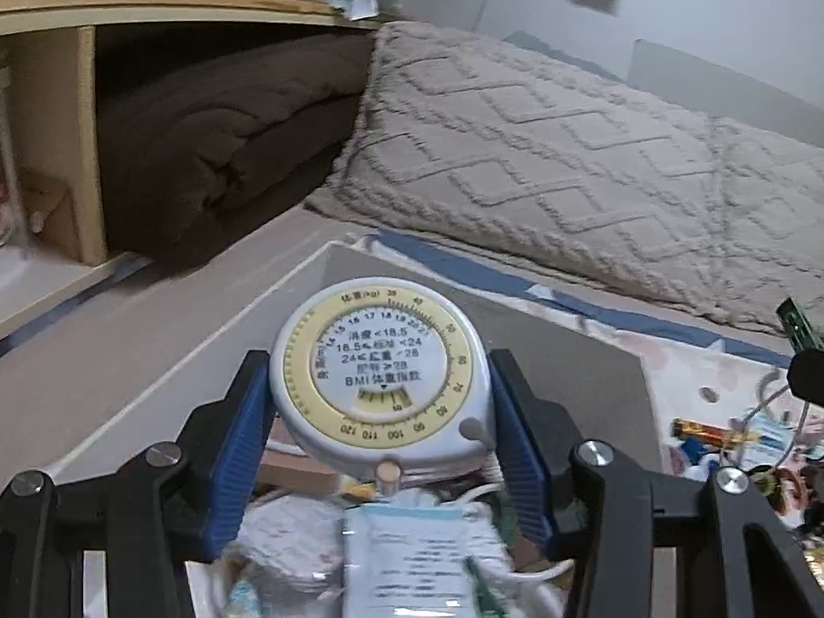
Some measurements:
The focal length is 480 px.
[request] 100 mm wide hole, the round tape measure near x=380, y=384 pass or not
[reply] Yes.
